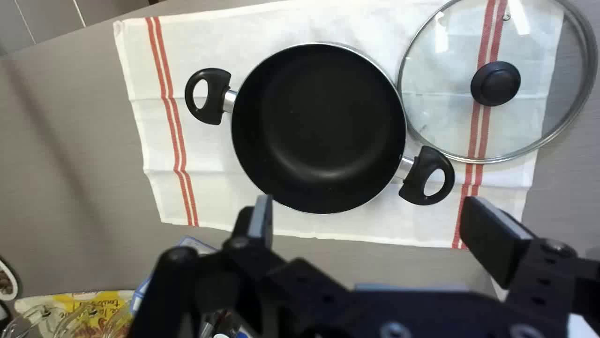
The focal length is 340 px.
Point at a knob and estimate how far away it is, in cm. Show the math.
Location: (495, 83)
Edges: (490, 62), (501, 104)
Apparent size = sqrt((501 - 490)**2 + (104 - 62)**2) = 43 px
Actual size ~ 5.7 cm
Depth = focal length * actual size / apparent size = 340 * 5.7 / 43 = 45.1 cm
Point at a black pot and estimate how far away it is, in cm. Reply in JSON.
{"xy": [324, 126], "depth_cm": 57.9}
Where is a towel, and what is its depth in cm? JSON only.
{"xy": [218, 161], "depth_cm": 65.3}
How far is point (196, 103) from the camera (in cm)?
55.6
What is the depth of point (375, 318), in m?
0.078
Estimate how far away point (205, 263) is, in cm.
10.9
